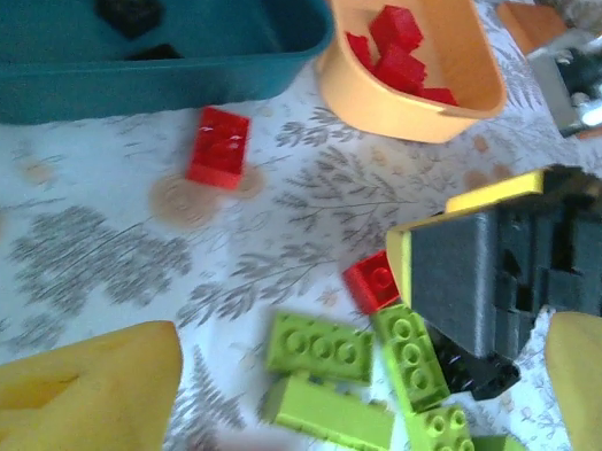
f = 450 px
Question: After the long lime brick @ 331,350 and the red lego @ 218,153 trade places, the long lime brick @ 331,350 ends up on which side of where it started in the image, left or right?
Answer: Left

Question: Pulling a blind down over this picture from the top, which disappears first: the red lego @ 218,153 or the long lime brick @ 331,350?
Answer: The red lego

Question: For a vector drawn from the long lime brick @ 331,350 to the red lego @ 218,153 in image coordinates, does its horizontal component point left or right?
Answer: Left

